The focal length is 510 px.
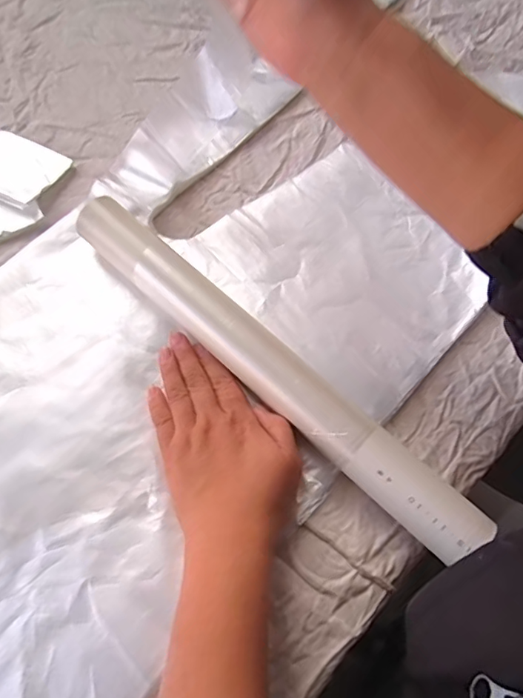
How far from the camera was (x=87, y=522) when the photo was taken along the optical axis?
1.099ft

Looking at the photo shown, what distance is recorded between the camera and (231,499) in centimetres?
30.9

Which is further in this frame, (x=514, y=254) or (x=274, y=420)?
(x=274, y=420)

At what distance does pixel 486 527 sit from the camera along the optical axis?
31.5 centimetres

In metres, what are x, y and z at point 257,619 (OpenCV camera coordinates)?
(-0.002, 0.145, 0.276)

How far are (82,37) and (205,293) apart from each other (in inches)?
13.88

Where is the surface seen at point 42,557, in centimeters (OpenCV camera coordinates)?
(-13.9, 13.3, 32.7)

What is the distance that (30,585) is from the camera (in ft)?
1.05

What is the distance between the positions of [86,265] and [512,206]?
30.9 centimetres

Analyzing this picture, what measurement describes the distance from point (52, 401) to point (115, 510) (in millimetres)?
90

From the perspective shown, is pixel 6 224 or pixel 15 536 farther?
pixel 6 224

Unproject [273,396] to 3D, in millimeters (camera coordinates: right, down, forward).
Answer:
(8, 33, 352)

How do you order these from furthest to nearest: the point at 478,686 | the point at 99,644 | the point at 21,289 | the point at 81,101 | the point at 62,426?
the point at 81,101
the point at 21,289
the point at 62,426
the point at 99,644
the point at 478,686

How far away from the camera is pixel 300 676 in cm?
31.4

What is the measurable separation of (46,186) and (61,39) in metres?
0.20

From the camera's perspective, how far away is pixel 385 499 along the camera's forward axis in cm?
32.4

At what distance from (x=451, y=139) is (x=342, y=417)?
0.17 m

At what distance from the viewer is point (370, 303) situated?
40.1cm

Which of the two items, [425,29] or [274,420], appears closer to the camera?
[274,420]

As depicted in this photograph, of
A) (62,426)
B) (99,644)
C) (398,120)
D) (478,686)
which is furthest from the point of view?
(62,426)

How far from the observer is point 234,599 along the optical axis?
27.8 cm

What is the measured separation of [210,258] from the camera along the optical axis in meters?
0.41

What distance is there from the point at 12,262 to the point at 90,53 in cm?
25.5
